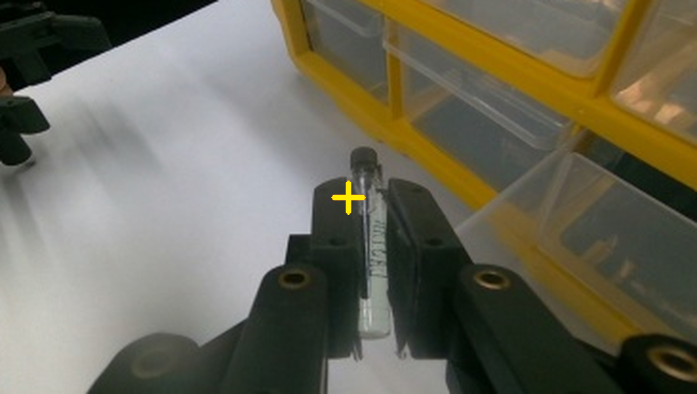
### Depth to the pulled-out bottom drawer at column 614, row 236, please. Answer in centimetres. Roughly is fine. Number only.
17

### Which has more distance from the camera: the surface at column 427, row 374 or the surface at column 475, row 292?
surface at column 427, row 374

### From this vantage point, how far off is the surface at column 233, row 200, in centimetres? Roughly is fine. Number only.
30

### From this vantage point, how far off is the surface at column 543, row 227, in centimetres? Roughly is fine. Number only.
21

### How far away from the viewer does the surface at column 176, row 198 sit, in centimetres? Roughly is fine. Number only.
31

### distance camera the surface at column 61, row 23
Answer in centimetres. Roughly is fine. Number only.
30

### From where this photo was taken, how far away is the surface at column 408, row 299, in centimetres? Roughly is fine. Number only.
8

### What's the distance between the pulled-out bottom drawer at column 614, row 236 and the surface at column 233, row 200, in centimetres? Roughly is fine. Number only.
23

